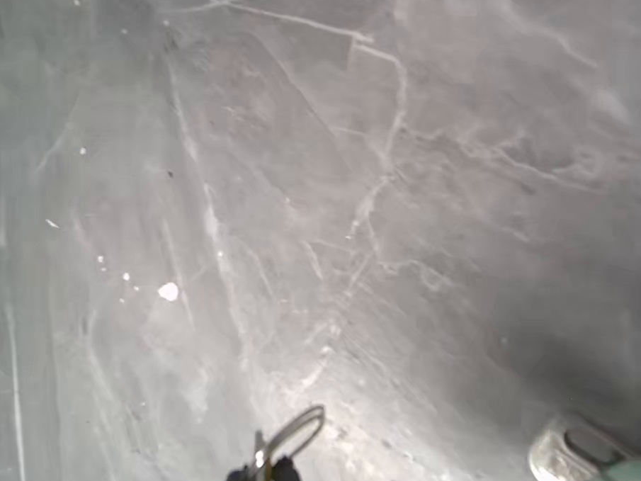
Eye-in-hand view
[INFO] the point at column 71, row 258 depth from viewpoint: 11 inches
[INFO] the point at column 370, row 467 depth from viewpoint: 7 inches
[INFO] the point at column 351, row 17 depth from viewpoint: 7 inches
[INFO] the point at column 474, row 10 depth from viewpoint: 6 inches
[INFO] the point at column 466, row 210 depth from viewpoint: 6 inches
[INFO] the point at column 457, row 98 depth from viewpoint: 6 inches
[INFO] distance camera to the point at column 156, row 278: 9 inches
